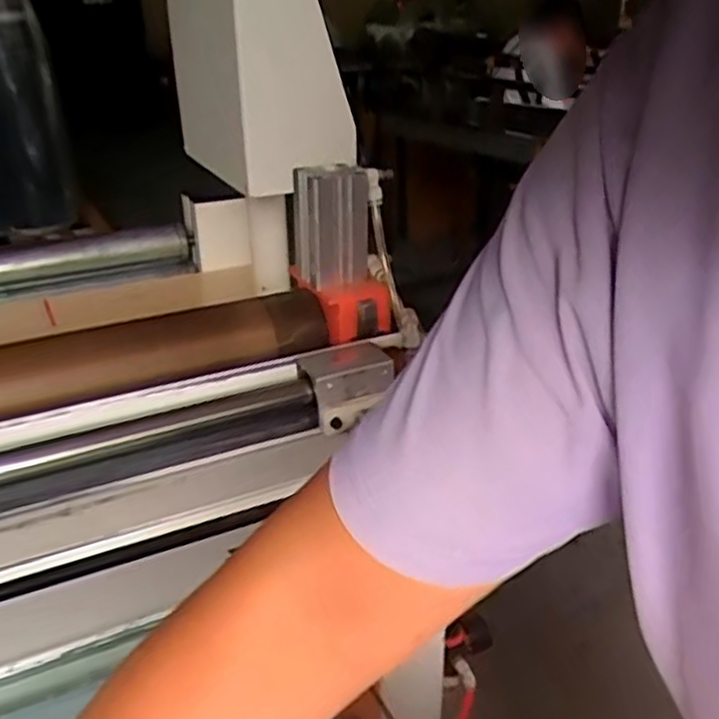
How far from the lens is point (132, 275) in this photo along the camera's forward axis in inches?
43.84

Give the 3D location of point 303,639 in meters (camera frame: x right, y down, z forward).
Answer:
(-0.023, 0.118, 0.316)

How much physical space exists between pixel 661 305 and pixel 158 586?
55.7 cm

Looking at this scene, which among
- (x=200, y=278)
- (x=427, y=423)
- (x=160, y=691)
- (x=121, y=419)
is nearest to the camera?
(x=427, y=423)

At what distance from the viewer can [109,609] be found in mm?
624

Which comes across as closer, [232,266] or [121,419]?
[121,419]

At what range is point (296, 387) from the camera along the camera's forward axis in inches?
24.09

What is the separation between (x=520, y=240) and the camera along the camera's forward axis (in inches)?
9.75

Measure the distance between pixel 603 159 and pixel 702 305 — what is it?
0.051 m

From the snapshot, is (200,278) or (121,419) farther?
(200,278)

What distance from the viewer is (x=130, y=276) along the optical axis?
3.655 feet

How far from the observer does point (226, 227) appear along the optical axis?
1.141 m

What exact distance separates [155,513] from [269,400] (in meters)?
0.124

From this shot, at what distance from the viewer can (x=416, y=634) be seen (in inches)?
12.54

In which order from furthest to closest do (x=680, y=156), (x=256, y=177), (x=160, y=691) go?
(x=256, y=177) → (x=160, y=691) → (x=680, y=156)

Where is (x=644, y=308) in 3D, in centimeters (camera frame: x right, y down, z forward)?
(7.9, -1.4, 20.9)

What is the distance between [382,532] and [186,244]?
0.977 metres

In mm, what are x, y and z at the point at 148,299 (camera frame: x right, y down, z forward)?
(-320, -92, 1134)

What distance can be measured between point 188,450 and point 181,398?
0.042 metres

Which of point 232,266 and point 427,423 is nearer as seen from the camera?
point 427,423

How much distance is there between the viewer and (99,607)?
2.055 ft

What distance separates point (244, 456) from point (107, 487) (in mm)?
105

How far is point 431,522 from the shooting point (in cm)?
26.5
